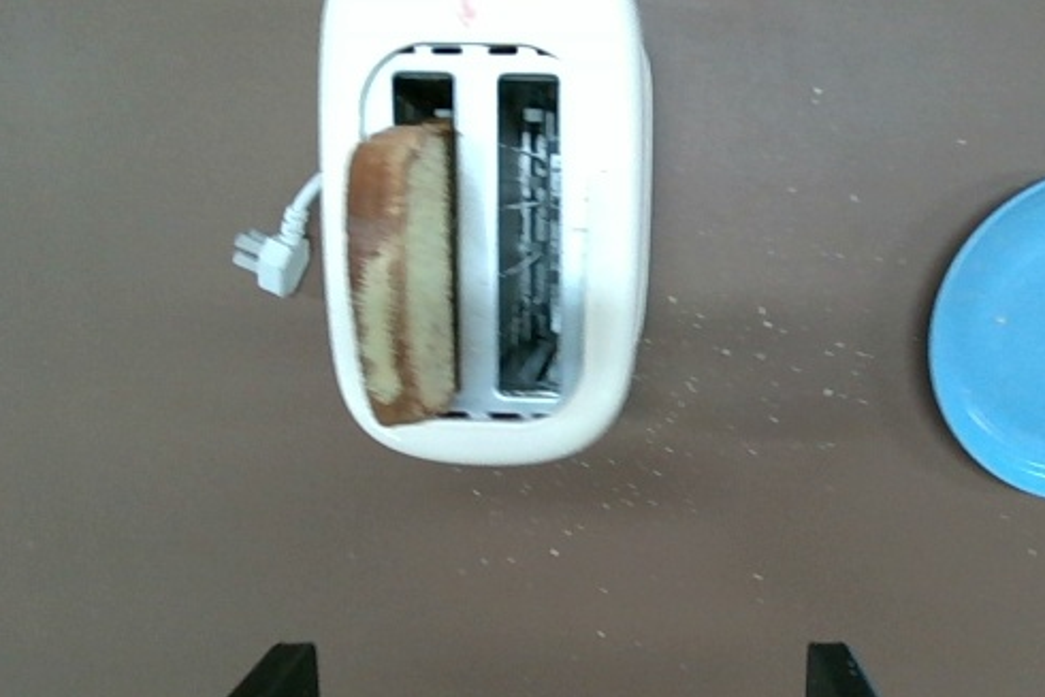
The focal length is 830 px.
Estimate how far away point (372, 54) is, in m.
0.316
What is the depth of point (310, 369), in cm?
50.5
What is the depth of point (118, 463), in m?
0.520
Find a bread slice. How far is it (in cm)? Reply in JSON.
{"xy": [399, 220], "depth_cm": 25.6}
